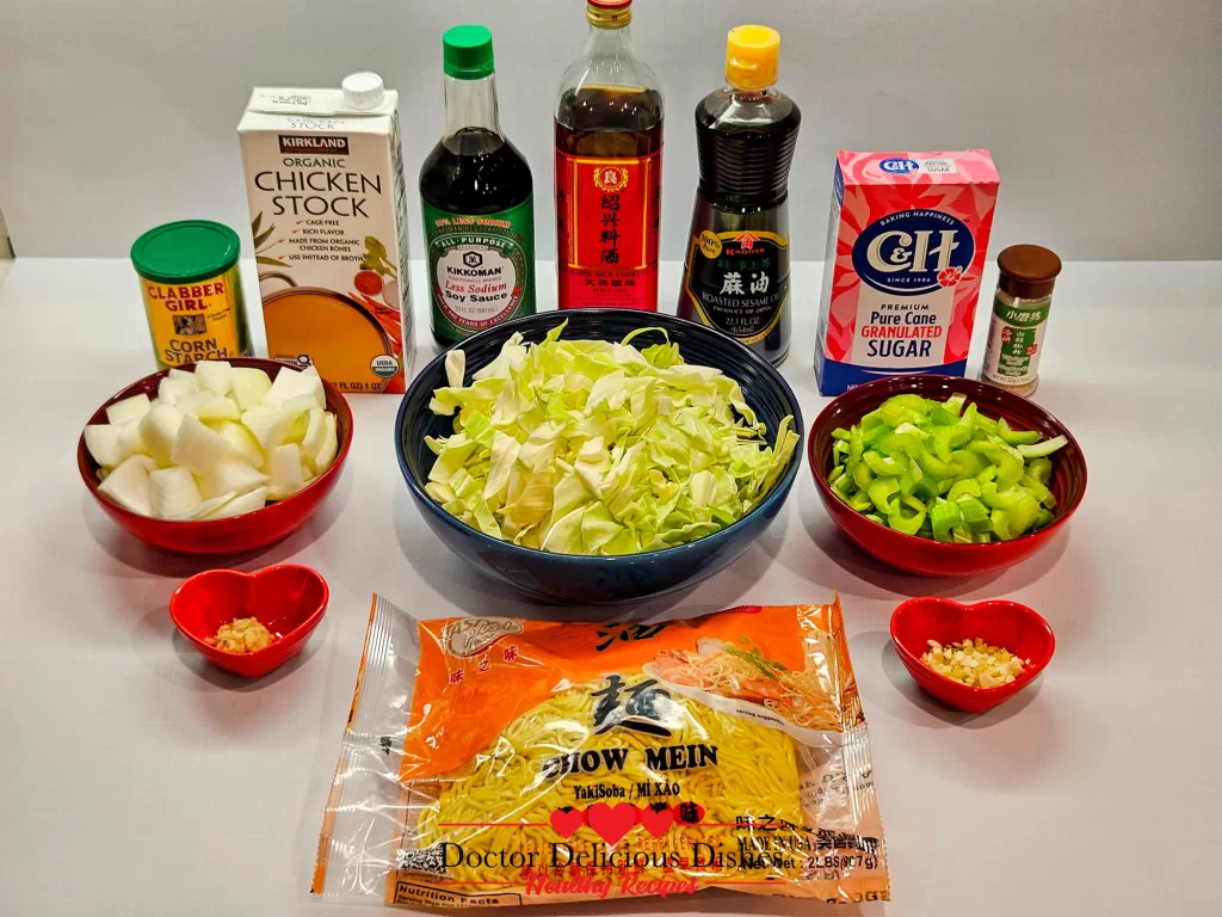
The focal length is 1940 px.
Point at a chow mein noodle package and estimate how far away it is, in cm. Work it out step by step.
Location: (602, 763)
Edges: (338, 768), (865, 754)
Size in pixels = √((865 − 338)² + (768 − 754)²) = 527 px
Actual size ≈ 27.0 cm
Depth = focal length × actual size / size in pixels = 1940 × 27.0 / 527 = 99.4 cm
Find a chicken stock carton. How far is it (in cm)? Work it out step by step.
Location: (332, 231)
Edges: (312, 91), (353, 392)
Size in pixels = √((353 − 312)² + (392 − 91)²) = 304 px
Actual size ≈ 18.9 cm
Depth = focal length × actual size / size in pixels = 1940 × 18.9 / 304 = 120.6 cm
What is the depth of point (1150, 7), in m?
1.277
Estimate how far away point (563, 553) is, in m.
1.060
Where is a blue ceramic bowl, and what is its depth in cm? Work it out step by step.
Location: (574, 566)
Edges: (409, 490), (802, 430)
Size in pixels = √((802 − 409)² + (490 − 430)²) = 398 px
Actual size ≈ 22.1 cm
Depth = focal length × actual size / size in pixels = 1940 × 22.1 / 398 = 107.7 cm
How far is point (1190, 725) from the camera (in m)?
1.057
